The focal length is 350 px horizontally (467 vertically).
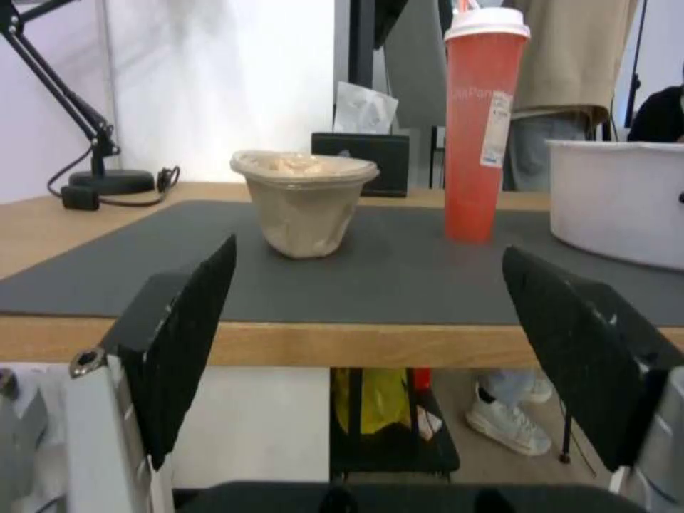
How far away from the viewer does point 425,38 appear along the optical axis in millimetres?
1738

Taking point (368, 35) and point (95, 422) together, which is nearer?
point (95, 422)

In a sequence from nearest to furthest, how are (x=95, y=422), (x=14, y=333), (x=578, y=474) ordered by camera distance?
(x=95, y=422)
(x=14, y=333)
(x=578, y=474)

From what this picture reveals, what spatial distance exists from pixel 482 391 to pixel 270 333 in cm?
137.1

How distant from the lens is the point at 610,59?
1046 mm

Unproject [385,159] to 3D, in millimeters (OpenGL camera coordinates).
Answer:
(91, 154, -715)

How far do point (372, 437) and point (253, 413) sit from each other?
0.43m

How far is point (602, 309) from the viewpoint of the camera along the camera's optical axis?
0.09 meters

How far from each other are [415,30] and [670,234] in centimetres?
168.1

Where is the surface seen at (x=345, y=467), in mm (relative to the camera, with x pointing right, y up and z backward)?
(12, -500, -1097)

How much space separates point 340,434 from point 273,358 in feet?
3.44

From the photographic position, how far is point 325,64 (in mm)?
829

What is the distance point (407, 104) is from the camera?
203.8 centimetres

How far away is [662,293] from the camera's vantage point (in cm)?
29.4

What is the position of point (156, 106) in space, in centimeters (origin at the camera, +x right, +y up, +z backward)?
(-45.5, 28.0, -84.2)

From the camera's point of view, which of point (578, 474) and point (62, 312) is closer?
point (62, 312)

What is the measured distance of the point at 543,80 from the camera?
1124 mm

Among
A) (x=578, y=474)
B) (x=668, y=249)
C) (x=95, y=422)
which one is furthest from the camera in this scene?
(x=578, y=474)

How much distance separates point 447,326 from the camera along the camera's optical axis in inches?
9.44

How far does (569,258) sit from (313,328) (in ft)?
0.98

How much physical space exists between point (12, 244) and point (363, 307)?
0.38 meters

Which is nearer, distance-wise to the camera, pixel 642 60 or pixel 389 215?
pixel 389 215

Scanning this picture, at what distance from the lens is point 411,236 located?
0.44m
